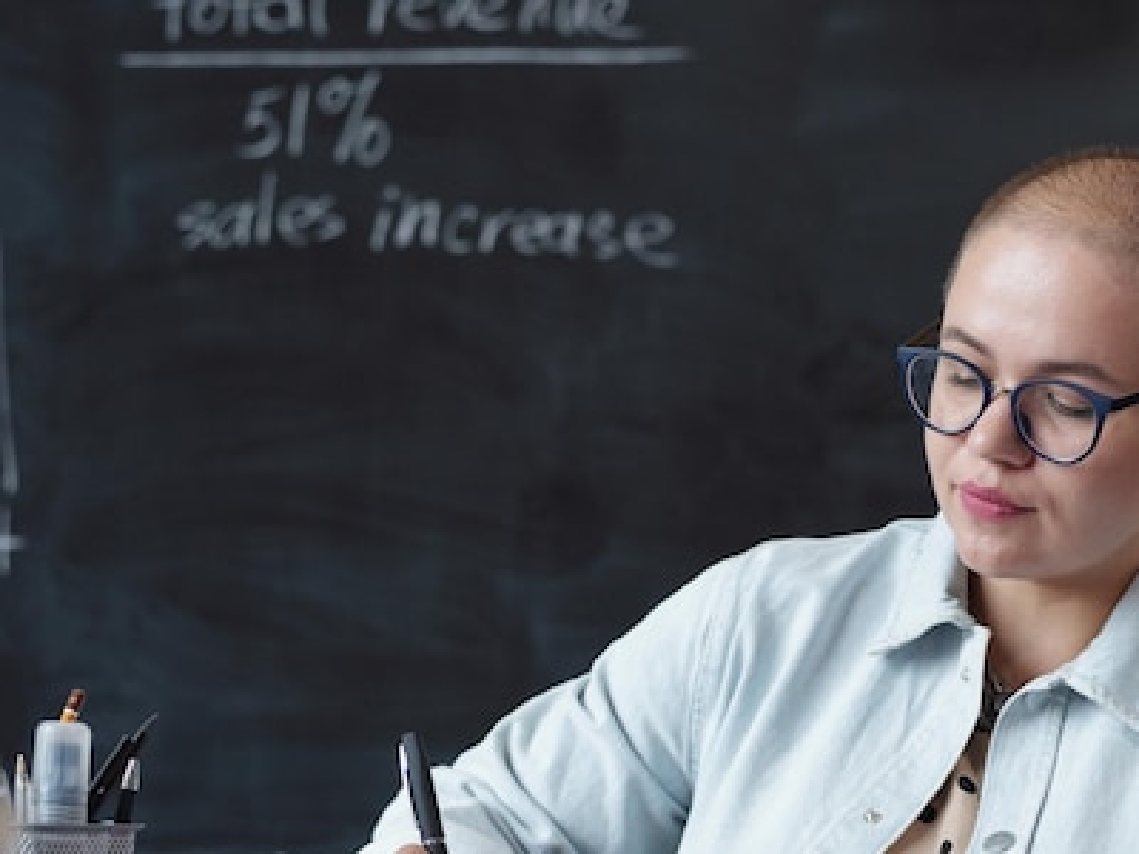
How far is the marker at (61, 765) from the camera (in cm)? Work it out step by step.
Edge pixels: (72, 689), (66, 824)
Real size parallel to the image plane ≈ 8.3 cm
Size in the image = √((72 - 66)² + (824 - 689)²) = 135 px
Focal length ≈ 2280 px
Depth = focal length × real size / size in the image = 2280 × 8.3 / 135 = 140.2 cm
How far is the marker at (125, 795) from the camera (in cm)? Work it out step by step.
Edge pixels: (135, 758), (122, 824)
Real size parallel to the image plane ≈ 4.3 cm
Size in the image = √((135 - 122)² + (824 - 758)²) = 67 px
Depth = focal length × real size / size in the image = 2280 × 4.3 / 67 = 146.3 cm
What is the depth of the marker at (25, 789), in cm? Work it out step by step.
Edge pixels: (23, 753), (25, 825)
Real size parallel to the image plane ≈ 4.4 cm
Size in the image = √((25 - 23)² + (825 - 753)²) = 72 px
Depth = focal length × real size / size in the image = 2280 × 4.4 / 72 = 139.3 cm
